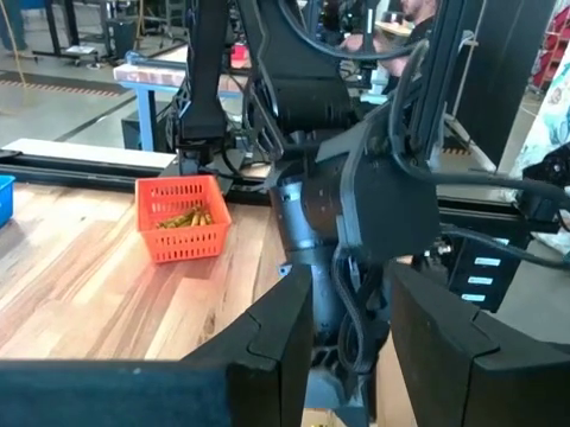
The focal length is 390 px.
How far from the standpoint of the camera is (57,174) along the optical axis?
67.4 cm

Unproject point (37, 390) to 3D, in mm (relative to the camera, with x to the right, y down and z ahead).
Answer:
(-22, 16, 36)

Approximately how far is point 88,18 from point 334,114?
21.246ft

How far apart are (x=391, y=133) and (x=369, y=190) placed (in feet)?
0.116

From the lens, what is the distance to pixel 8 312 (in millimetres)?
422

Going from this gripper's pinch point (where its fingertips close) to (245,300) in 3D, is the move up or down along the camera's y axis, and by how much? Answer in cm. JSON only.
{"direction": "down", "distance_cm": 8.3}

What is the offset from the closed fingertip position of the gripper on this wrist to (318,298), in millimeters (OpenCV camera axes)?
(5, 40, 164)

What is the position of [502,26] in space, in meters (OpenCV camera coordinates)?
(1.919, -1.651, 3.219)

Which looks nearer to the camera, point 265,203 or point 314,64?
point 314,64

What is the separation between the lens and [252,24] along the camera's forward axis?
0.980ft

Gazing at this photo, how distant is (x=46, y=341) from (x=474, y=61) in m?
4.200

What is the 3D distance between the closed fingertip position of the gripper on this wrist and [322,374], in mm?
132

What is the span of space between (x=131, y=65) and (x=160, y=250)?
143.8 cm

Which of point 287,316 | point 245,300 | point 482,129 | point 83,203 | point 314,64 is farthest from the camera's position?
point 482,129

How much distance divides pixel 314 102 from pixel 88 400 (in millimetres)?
264

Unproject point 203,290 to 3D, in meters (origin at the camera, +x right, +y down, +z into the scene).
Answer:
(-0.096, 0.092, 0.470)

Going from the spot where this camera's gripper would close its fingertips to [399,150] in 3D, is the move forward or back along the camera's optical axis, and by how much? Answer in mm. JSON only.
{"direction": "forward", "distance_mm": 99}

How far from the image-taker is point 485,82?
348.1 centimetres

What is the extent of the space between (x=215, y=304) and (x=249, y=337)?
40.2 cm

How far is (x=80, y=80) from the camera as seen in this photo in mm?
4708

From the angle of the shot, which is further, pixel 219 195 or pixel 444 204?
pixel 444 204

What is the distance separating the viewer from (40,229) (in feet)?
1.833

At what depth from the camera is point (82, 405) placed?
0.036m

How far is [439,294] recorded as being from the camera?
80 millimetres

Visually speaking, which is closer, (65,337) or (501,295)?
(65,337)

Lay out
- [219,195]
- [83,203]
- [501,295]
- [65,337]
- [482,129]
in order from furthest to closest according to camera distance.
[482,129]
[501,295]
[83,203]
[219,195]
[65,337]

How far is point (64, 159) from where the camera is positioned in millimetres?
728
